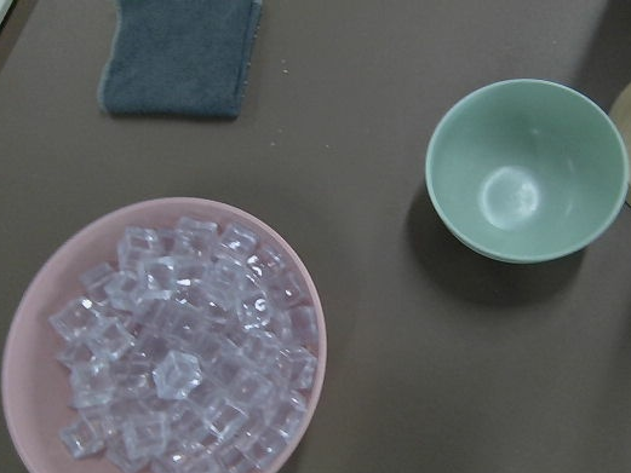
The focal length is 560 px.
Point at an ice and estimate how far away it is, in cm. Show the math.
Location: (178, 374)
Edges: (153, 375), (201, 375)
Size in pixels = 201 − 153 = 48 px
Real size ≈ 3.1 cm
Depth = focal length × real size ÷ size in pixels = 560 × 3.1 ÷ 48 = 36.2 cm
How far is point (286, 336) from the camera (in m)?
0.362
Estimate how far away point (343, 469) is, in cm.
39.5
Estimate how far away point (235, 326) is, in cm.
36.6
